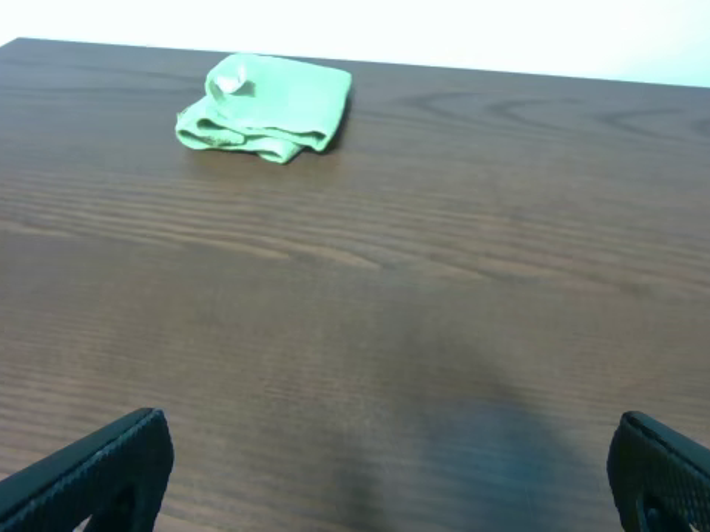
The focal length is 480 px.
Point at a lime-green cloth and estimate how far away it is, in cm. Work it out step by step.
Position in the image: (269, 108)
Endpoints: (203, 97), (338, 120)
Apparent span = sqrt((338 - 203)^2 + (120 - 97)^2) = 137 px
True span: about 11.9 cm
Distance from the camera = focal length * true span / apparent span = 480 * 11.9 / 137 = 41.7 cm
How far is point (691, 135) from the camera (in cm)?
47.3
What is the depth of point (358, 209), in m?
0.371
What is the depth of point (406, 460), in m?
0.231
